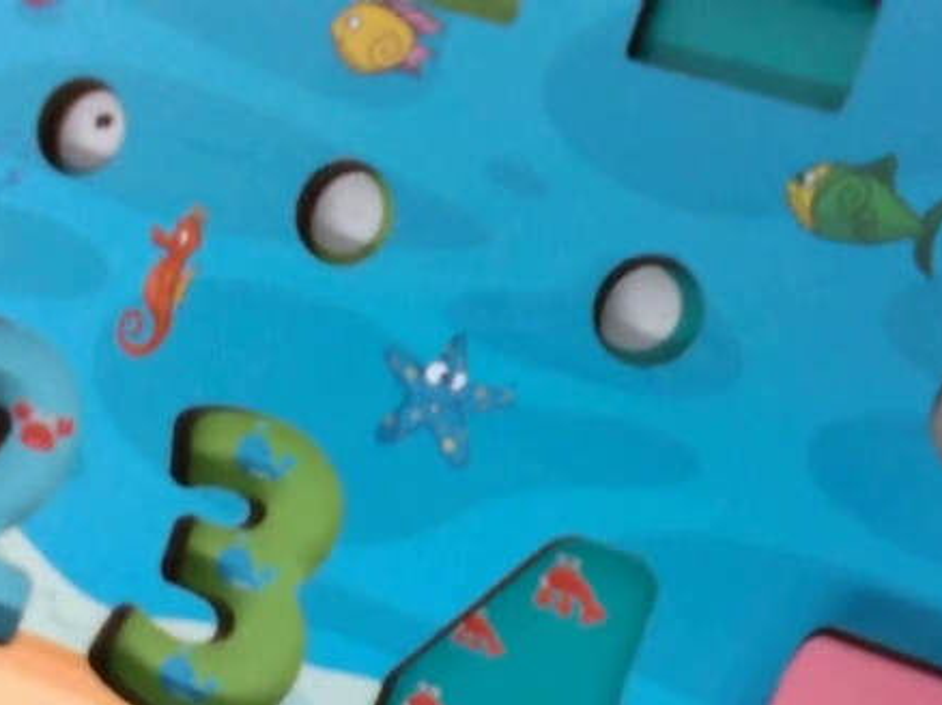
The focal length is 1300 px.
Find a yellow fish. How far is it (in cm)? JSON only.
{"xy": [381, 41], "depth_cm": 16.0}
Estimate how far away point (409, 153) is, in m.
0.158
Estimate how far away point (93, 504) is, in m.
0.170
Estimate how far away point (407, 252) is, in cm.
15.8
